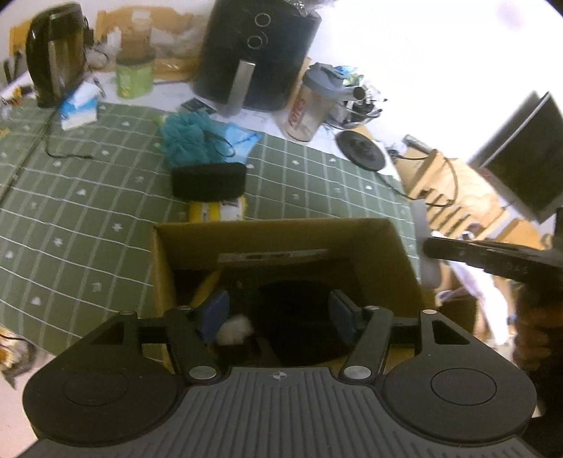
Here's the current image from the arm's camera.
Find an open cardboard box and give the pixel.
x=274, y=236

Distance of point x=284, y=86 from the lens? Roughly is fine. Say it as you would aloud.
Five hundred fifty-five millimetres.

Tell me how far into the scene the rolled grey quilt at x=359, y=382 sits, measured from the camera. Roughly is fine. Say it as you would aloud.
No rolled grey quilt visible.

